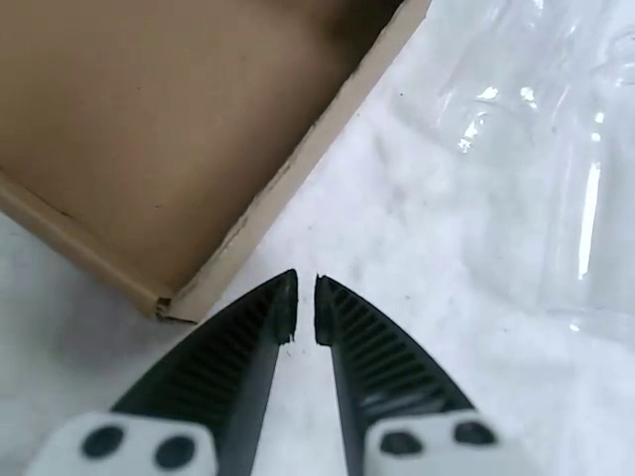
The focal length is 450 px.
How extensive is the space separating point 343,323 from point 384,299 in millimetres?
52

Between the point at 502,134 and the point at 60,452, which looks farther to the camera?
the point at 502,134

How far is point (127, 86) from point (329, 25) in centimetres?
8.5

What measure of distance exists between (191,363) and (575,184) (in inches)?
6.27

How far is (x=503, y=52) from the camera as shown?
0.192 m

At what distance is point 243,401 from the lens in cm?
8.9

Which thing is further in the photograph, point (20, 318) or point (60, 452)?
point (20, 318)

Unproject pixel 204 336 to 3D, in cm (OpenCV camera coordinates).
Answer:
(-2.9, 2.3, 10.7)

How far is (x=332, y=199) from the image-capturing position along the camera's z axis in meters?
0.169

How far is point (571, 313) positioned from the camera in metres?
0.165

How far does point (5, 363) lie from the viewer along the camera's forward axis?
146 mm

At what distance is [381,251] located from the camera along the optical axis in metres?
0.166

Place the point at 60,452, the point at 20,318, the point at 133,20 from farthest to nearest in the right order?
1. the point at 133,20
2. the point at 20,318
3. the point at 60,452

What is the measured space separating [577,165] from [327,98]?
0.104 meters

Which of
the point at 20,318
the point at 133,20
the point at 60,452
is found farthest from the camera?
the point at 133,20

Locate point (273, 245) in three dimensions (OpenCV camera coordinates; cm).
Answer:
(-2.0, 0.3, 16.3)

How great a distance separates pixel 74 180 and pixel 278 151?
7.4 cm

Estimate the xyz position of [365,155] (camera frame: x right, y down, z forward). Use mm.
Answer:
(15, -33, 175)

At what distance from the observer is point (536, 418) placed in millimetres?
155

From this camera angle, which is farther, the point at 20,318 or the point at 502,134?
the point at 502,134

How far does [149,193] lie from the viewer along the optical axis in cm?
16.4

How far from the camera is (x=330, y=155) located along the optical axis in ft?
0.570

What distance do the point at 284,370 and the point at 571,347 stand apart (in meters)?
0.103
